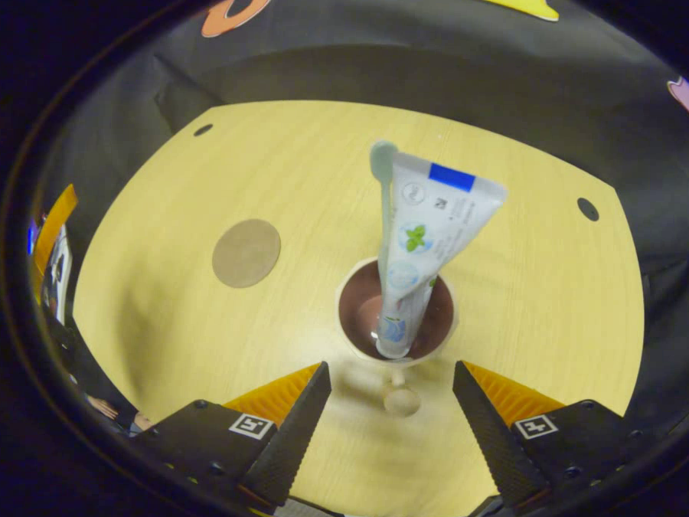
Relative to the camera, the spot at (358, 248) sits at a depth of 0.30 meters.
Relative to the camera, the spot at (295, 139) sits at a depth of 0.42 meters.
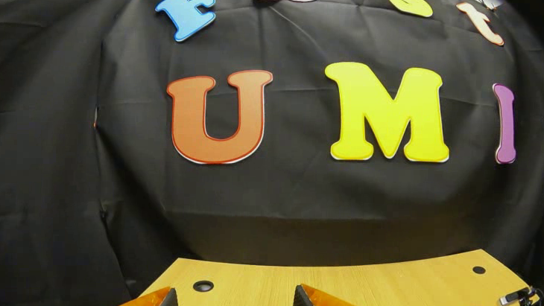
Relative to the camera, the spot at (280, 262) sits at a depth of 0.60 meters.
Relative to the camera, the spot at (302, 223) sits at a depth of 0.56 meters.
